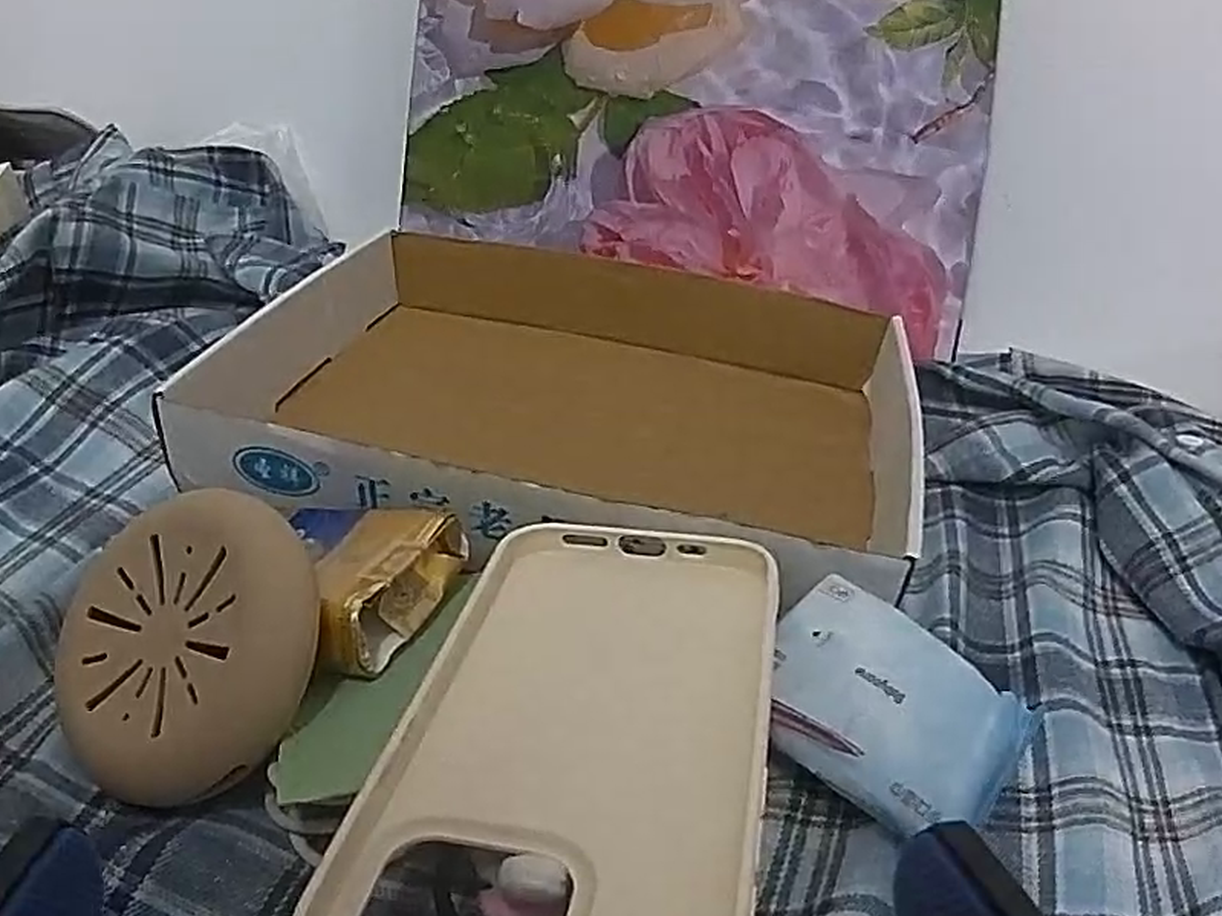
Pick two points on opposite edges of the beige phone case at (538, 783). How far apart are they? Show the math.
Physical size ≈ 7.3 cm
Edge pixels: (380, 759), (761, 817)
Apparent size = √((761 - 380)² + (817 - 759)²) = 385 px
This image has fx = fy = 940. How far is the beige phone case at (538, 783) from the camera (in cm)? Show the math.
Depth = focal length × physical size / apparent size = 940 × 7.3 / 385 = 17.8 cm
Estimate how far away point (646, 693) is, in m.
0.20
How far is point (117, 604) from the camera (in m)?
0.23
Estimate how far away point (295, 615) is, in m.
0.20
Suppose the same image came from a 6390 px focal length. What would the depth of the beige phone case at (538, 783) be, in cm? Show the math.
Depth = focal length × physical size / apparent size = 6390 × 7.3 / 385 = 121.2 cm
